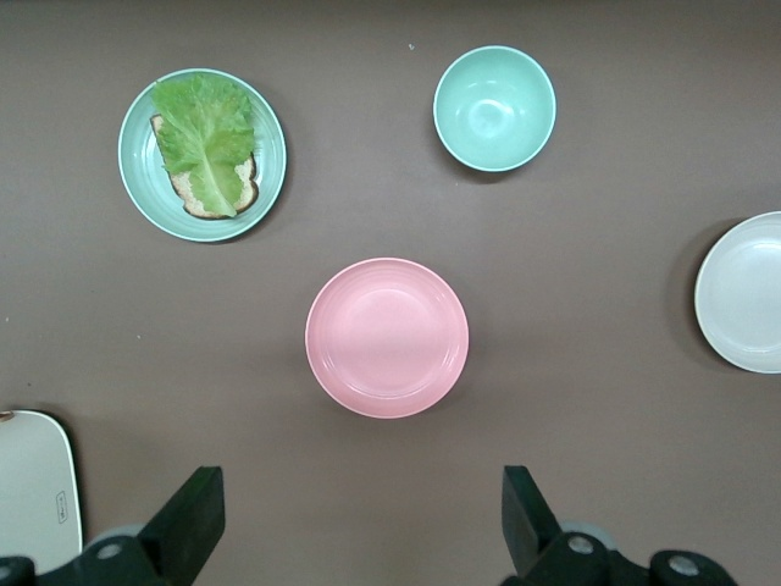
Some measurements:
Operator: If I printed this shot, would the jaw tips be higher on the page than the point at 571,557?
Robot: Yes
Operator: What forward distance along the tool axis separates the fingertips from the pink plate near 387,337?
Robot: Roughly 43.2 centimetres
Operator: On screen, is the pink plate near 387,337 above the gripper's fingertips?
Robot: Yes
